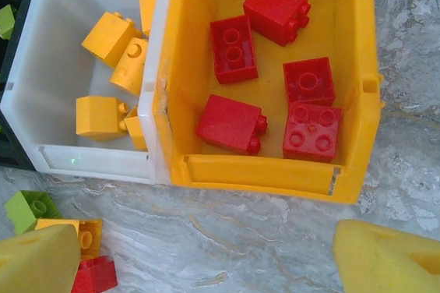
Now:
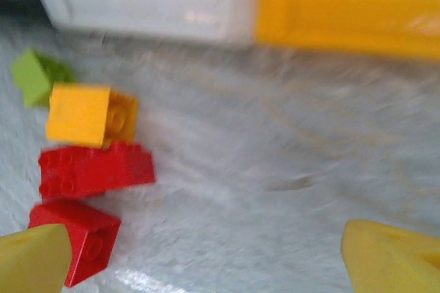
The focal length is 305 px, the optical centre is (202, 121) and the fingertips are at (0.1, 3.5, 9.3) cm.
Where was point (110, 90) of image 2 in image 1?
[79, 221]
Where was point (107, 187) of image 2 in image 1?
out of view
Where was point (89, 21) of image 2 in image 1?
[64, 170]
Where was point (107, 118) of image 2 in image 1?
[78, 240]
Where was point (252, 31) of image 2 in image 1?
[171, 179]
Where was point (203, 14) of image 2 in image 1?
[138, 169]
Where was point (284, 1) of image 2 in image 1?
[185, 165]
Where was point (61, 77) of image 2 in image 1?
[43, 209]
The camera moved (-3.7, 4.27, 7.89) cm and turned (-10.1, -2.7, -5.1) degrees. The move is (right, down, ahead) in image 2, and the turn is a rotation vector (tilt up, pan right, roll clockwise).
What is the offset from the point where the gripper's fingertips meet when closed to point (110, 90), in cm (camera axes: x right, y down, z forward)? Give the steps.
Match in image 1: (79, 221)
Lens distortion: small
Without the rotation = (79, 221) rotated by (10.1, 2.7, 5.1) degrees = (94, 153)
Parallax in y = 153 - 90 = 63 px
Pixels from centre = 153 - 121 = 32 px
Depth = (focal length * move down - pixels from centre * move ahead) / parallax = (305 * 4.27 - 32 * 7.89) / 63 = (1302.35 - 252.48) / 63 = 1049.87 / 63 = 16.7 cm
Right of the camera = (x - centre x) * depth / focal length = (110 - 202) * 16.7 / 305 = -5.0 cm
Down from the camera = (y - centre y) * depth / focal length = (90 - 121) * 16.7 / 305 = -1.7 cm
Offset = (right, down, depth) - fingertips = (-5.0, -1.7, 16.7) - (0.1, 3.5, 9.3) = (-5.1, -5.2, 7.4) cm
Would the fingertips close on that exact spot? no
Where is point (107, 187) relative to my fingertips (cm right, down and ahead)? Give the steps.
Match in image 1: out of view, so can't triangulate
Estimated depth ~ 15.5 cm
Right of the camera = (x - centre x) * depth / focal length = (107 - 202) * 15.5 / 305 = -4.8 cm
Down from the camera = (y - centre y) * depth / focal length = (187 - 121) * 15.5 / 305 = 3.4 cm
Offset = (right, down, depth) - fingertips = (-4.8, 3.4, 15.5) - (0.1, 3.5, 9.3) = (-4.9, -0.1, 6.2) cm
Would the fingertips close on that exact spot? no
